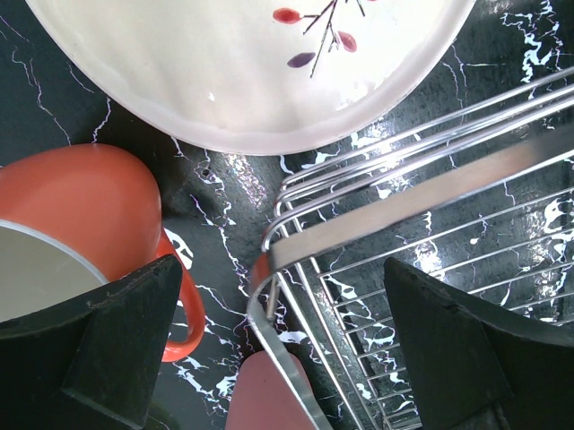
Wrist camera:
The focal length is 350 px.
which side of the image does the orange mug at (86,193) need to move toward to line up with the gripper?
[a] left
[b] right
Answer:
[b] right
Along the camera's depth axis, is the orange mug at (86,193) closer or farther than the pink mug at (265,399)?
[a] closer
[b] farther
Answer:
[a] closer
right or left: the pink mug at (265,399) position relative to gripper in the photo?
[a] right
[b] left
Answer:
[b] left
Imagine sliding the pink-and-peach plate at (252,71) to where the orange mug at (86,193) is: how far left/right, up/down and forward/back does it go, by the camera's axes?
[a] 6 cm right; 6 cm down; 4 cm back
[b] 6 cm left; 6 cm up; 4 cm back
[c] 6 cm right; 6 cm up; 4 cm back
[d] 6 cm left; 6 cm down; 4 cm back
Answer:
[d] 6 cm left; 6 cm down; 4 cm back
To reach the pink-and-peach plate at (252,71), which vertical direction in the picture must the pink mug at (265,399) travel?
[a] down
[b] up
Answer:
[b] up
